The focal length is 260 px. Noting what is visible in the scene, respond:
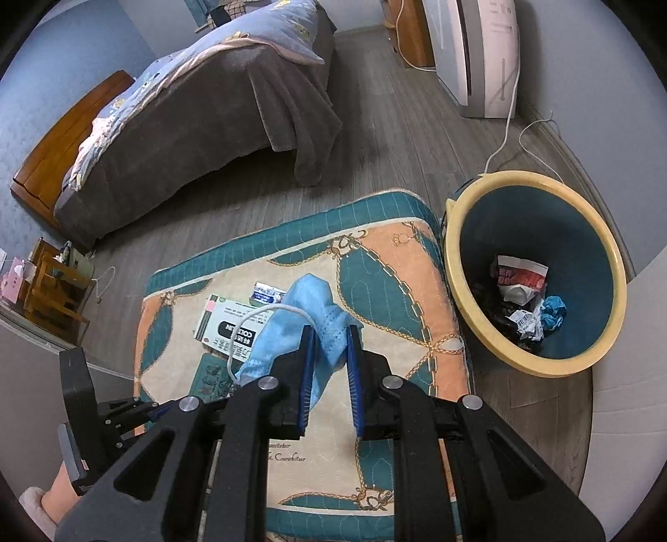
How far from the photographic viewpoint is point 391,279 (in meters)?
0.282

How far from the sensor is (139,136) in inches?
24.90

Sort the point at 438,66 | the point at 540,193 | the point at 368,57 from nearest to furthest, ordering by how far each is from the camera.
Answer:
the point at 540,193
the point at 438,66
the point at 368,57

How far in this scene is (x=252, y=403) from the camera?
0.067 metres

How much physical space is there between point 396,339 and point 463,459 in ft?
0.657

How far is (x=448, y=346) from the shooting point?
22.9 cm

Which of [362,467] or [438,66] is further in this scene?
[438,66]

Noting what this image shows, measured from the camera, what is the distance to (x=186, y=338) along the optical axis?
34.8 centimetres

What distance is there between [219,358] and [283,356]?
0.858 feet

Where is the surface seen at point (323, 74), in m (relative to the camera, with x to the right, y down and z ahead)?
(-0.028, -0.861, 0.866)

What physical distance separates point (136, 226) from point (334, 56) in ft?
5.965

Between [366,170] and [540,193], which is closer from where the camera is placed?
[540,193]

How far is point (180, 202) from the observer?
1004 mm

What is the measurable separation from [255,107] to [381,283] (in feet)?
1.926

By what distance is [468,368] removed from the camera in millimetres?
231

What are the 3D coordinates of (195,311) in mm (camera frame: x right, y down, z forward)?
(-212, 60, 364)

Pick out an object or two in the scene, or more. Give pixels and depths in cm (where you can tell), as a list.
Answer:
- grey cover (187,138): 65.2 cm
- white appliance (483,54)
- wooden side table (54,287)
- box (229,329)
- cushion (396,284): 27.7 cm
- yellow-rimmed teal bin (454,267): 23.4 cm

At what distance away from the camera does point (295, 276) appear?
0.328 m
